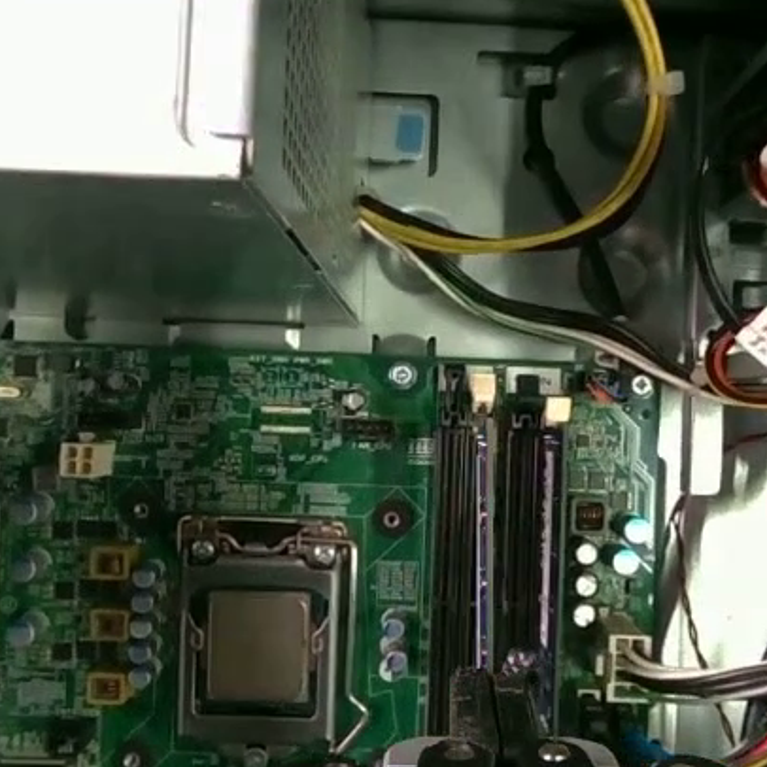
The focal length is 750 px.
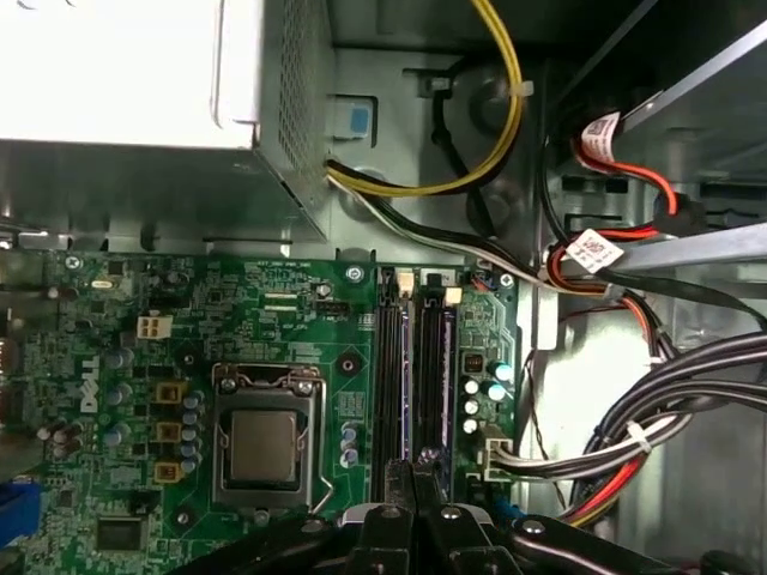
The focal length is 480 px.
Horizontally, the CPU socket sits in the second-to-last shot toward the left.
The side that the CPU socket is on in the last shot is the left.
